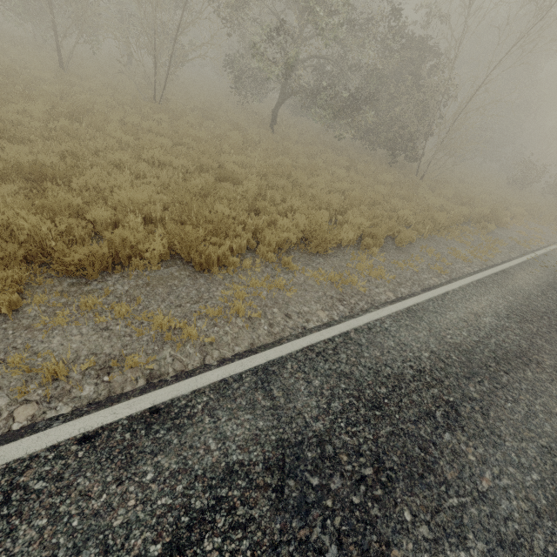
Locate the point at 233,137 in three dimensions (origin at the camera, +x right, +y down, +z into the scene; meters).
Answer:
(-1.95, -6.14, 12.09)

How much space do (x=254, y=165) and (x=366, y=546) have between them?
33.9 feet

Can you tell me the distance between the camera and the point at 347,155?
17312 millimetres

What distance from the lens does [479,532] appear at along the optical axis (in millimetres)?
2656

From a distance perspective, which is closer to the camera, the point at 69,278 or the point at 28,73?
the point at 69,278

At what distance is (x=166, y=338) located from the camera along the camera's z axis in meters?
3.68

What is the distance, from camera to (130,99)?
12312mm

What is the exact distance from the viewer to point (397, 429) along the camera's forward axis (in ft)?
10.9

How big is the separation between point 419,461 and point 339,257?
4554 millimetres

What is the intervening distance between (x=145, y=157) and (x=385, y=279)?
7.20 meters

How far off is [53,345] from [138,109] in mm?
12092

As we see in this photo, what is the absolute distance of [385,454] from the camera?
304cm

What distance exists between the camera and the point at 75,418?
2.66 metres

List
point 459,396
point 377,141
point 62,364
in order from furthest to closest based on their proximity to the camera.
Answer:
point 377,141 → point 459,396 → point 62,364

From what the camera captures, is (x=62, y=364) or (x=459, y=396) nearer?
(x=62, y=364)

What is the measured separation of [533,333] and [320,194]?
6.44 metres

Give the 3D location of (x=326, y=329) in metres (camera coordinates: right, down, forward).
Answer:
(0.78, 0.82, 4.50)

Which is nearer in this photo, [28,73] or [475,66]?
[28,73]

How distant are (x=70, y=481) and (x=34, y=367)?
143cm

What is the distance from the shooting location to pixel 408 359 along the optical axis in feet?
14.3

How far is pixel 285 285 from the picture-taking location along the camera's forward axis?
539 cm

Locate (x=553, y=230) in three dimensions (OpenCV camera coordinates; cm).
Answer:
(1579, -278, 1602)

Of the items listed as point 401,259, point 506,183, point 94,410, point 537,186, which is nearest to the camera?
point 94,410
